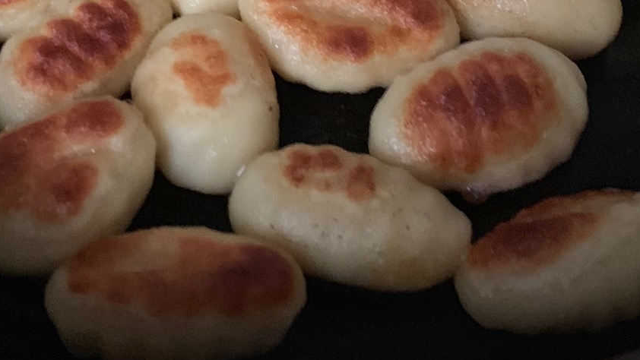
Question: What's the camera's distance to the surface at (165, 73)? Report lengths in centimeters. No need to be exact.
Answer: 29

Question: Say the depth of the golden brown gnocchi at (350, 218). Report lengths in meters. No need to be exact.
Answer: 0.27

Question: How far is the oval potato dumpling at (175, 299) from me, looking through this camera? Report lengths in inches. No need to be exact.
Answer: 10

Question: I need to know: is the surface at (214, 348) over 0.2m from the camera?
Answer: yep

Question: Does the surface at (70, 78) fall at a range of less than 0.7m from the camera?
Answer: yep

